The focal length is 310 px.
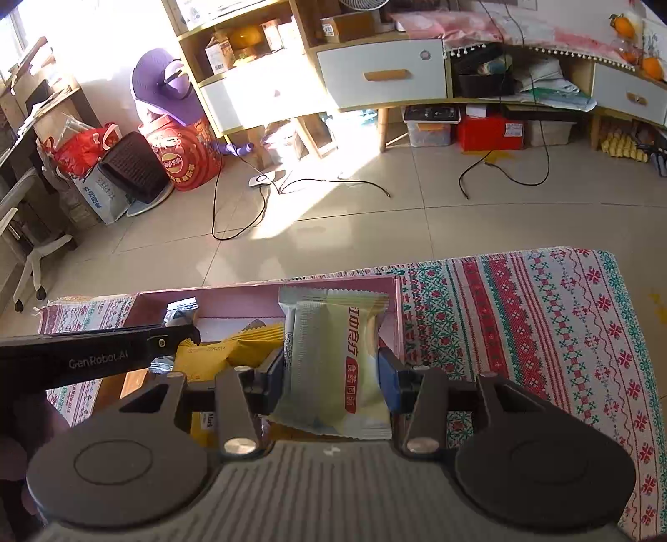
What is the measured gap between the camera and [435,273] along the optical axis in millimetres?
260

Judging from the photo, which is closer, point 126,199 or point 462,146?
point 462,146

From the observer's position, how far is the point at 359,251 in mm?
755

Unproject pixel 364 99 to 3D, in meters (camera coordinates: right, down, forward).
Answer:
(0.103, -0.561, 0.821)

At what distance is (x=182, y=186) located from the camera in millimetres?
1160

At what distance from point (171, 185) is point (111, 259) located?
0.42 meters

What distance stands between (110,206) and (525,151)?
5.760 ft

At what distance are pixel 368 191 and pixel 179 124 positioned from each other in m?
0.76

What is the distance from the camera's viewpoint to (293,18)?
644 mm

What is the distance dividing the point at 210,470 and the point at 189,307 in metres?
0.17

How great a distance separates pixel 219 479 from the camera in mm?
45

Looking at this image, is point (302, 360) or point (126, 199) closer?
point (302, 360)

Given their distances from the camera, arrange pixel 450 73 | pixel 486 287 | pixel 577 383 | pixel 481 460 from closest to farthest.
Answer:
pixel 481 460 → pixel 577 383 → pixel 486 287 → pixel 450 73

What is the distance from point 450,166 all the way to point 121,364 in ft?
3.23

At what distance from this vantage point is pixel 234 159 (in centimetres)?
118.8

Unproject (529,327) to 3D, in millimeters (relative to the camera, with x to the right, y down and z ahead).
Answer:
(158, 35, 209)

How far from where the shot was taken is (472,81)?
700mm

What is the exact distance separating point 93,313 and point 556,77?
1.32 m

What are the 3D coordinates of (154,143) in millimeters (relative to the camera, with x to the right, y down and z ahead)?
(-702, -556, 995)

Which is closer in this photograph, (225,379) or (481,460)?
(481,460)

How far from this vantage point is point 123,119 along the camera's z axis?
110.4cm

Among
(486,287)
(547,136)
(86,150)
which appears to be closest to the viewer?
(486,287)

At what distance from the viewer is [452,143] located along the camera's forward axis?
3.117ft
